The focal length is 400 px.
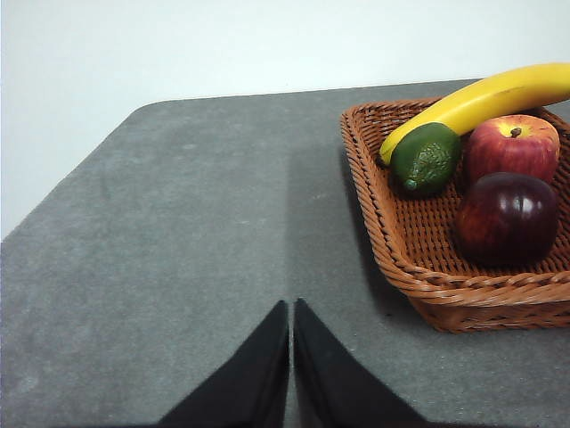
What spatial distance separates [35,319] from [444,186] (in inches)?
13.28

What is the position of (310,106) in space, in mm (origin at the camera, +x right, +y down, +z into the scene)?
(29, -171, 643)

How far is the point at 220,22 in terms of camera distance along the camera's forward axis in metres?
0.64

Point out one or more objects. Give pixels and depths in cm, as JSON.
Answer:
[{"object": "plum", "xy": [508, 219], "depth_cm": 25.2}, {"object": "wicker basket", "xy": [392, 241], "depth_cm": 23.6}, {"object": "green avocado", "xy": [425, 159], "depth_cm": 33.8}, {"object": "red-and-yellow apple", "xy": [511, 147], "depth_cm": 30.5}, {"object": "banana", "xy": [480, 103], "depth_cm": 38.5}]

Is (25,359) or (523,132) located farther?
(523,132)

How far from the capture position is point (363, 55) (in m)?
0.67

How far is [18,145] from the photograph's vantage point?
748mm

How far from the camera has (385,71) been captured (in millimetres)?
686

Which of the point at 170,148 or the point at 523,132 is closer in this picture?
the point at 523,132

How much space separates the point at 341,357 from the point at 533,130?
0.30 m

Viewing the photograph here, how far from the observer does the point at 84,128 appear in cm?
73.2

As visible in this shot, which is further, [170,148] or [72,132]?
[72,132]

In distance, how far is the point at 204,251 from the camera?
341 mm

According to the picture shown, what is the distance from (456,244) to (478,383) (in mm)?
112

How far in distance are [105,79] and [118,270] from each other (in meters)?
0.49

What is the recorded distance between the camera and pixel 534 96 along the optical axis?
0.37 metres

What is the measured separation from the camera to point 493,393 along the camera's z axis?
21.9 centimetres

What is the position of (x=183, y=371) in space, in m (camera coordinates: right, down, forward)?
(-0.065, 0.094, 0.244)
